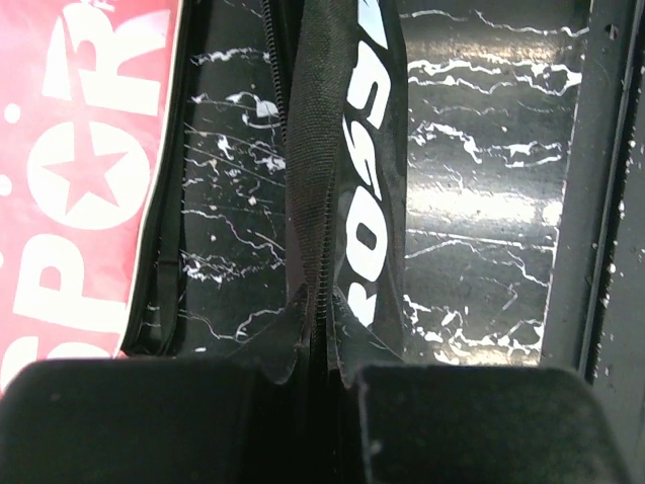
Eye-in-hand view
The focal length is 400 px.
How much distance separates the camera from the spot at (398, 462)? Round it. about 0.03m
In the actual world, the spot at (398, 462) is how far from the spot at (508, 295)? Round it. about 0.33m
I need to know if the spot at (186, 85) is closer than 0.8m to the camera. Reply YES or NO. YES
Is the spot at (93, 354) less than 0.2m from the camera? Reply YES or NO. NO
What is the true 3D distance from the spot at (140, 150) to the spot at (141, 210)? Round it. about 0.05m
